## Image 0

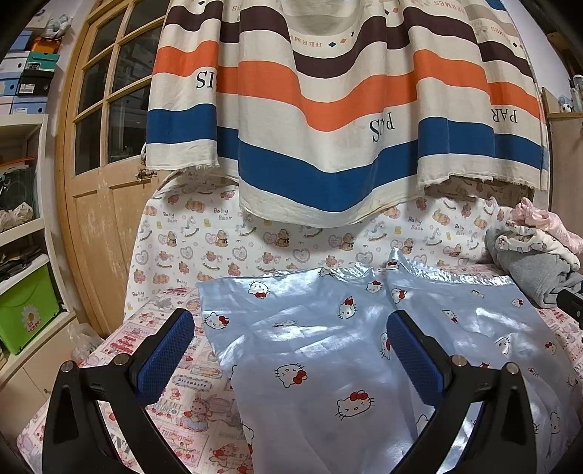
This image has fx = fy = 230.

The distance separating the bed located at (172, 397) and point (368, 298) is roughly 26.3 centimetres.
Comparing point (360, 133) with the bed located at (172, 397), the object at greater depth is point (360, 133).
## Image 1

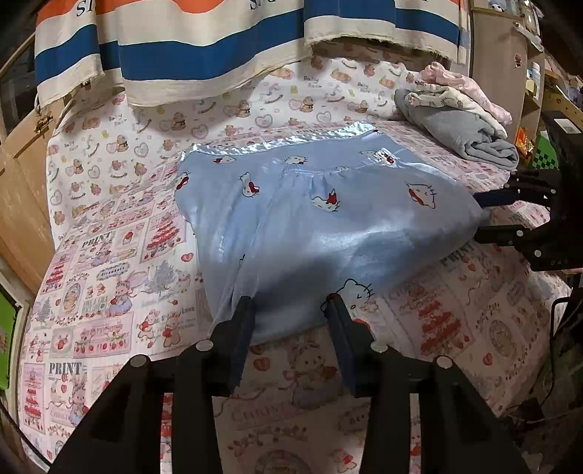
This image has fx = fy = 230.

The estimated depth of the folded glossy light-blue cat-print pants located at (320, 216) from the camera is 12.9 centimetres.
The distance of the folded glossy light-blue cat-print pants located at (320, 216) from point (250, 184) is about 8.4 centimetres.
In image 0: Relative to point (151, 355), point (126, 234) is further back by 61.8 centimetres.
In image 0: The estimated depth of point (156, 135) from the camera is 32.5 centimetres.
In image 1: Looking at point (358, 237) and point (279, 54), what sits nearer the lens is point (358, 237).
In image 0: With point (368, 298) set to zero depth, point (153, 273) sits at 17.8 centimetres.
